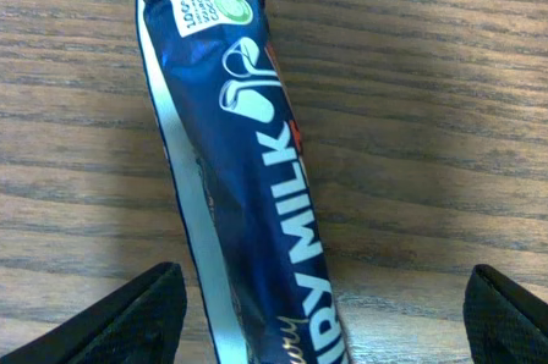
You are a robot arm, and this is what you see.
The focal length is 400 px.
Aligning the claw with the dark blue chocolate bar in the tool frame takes 2.0cm to the left and 3.7cm up.
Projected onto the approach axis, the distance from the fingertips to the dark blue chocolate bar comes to 1.0cm.
